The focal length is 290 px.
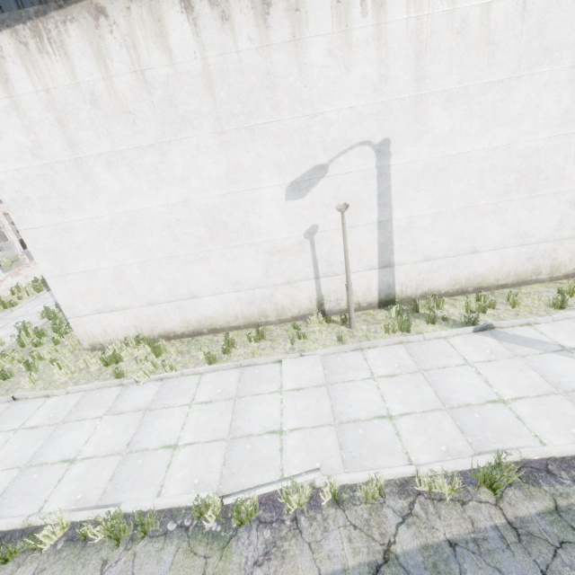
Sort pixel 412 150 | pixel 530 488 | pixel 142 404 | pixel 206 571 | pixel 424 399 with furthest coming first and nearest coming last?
pixel 412 150, pixel 142 404, pixel 424 399, pixel 530 488, pixel 206 571

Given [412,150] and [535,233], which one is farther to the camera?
[535,233]

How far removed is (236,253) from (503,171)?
23.2ft

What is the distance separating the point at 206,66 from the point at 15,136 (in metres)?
4.67

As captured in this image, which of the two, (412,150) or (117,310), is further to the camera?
(117,310)

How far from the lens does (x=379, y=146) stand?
22.5 ft

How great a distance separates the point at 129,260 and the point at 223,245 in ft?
8.55

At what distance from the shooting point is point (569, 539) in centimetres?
334

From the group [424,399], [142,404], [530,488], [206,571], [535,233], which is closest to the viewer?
[206,571]

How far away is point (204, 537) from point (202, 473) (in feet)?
3.10

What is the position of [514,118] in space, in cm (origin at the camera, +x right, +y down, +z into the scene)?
(527, -393, 668)

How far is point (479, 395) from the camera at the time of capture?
5297mm

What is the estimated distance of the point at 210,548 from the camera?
383 centimetres

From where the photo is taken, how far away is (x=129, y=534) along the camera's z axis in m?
4.15

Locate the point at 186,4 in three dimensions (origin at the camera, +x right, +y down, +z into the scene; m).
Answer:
(-2.01, -5.64, 5.72)

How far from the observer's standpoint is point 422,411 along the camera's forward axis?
5.18m

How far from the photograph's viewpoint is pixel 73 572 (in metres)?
3.84

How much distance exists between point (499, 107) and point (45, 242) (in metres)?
11.6

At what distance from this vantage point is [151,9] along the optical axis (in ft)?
18.8

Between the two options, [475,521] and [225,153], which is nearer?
[475,521]

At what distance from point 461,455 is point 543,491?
0.94 m

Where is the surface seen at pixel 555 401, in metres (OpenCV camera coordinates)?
(4.62, 1.96, 4.95)

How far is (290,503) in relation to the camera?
407 cm
